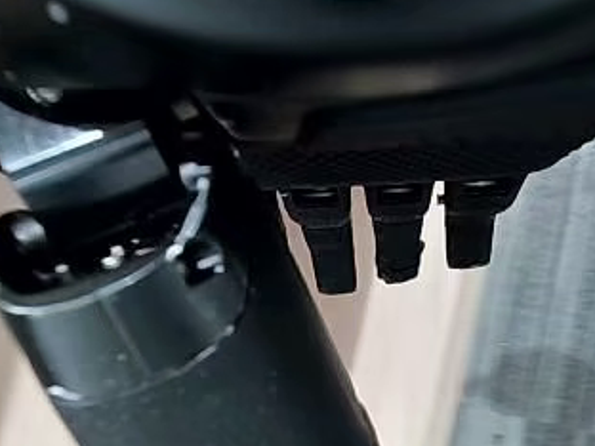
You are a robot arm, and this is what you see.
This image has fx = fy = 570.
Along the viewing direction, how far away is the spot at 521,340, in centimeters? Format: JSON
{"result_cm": 62.4}
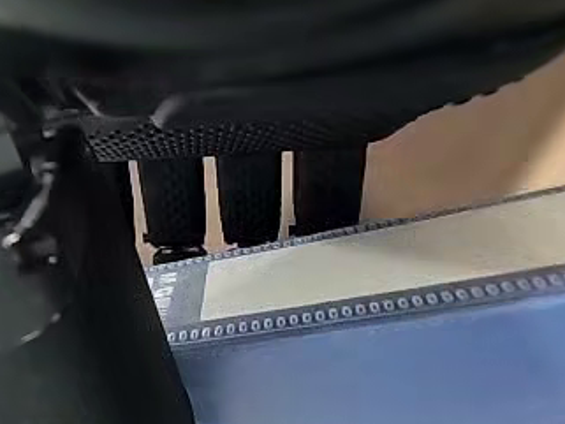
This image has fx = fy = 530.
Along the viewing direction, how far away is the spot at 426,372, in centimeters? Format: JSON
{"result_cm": 10.7}
